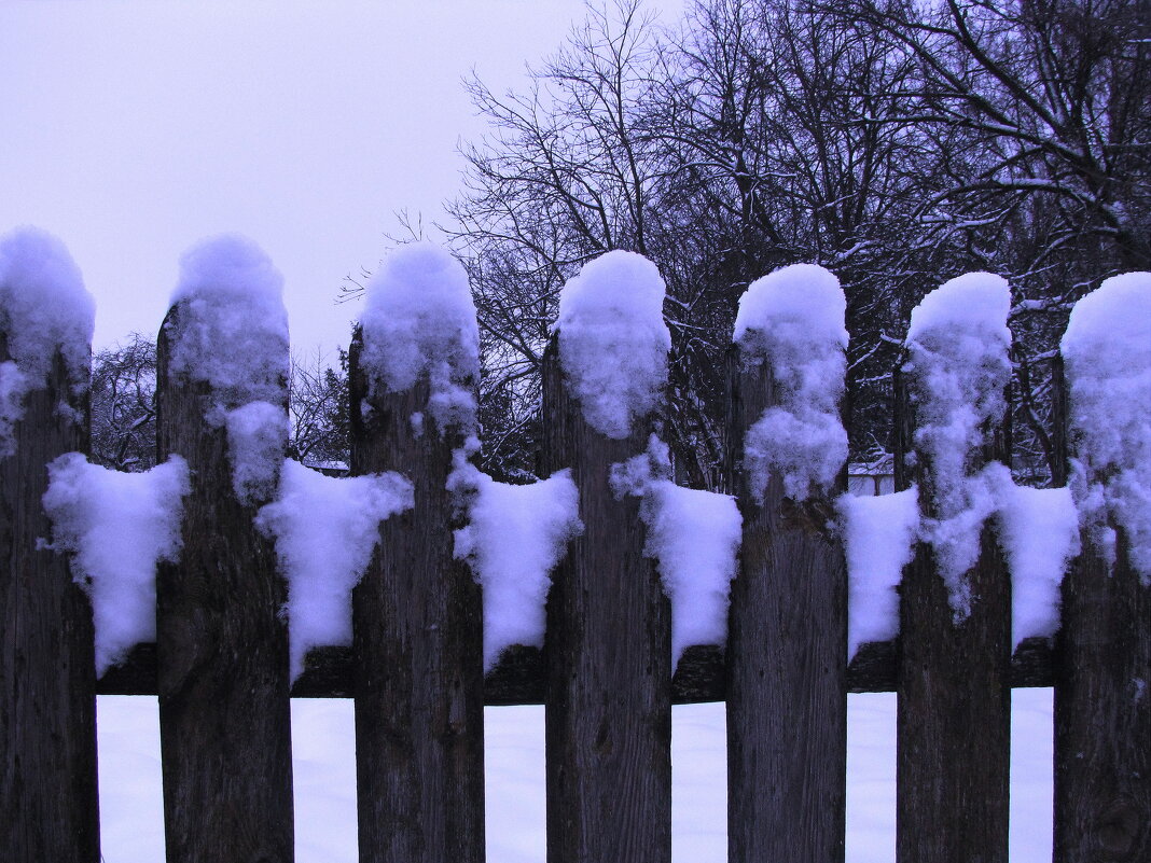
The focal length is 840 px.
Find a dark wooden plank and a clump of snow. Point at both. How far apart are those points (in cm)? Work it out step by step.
Dark wooden plank: pixel (530, 673), depth ≈ 61.7 cm
Clump of snow: pixel (959, 411), depth ≈ 65.9 cm
Gap in the image plane ≈ 38.4 cm
Depth gap = 65.9 − 61.7 = 4.2 cm
Total distance = √(gap in the image plane² + depth gap²) = √(38.4² + 4.2²) = 38.6 cm
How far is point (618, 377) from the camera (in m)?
0.626
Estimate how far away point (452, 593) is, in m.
0.601
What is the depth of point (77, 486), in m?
0.577
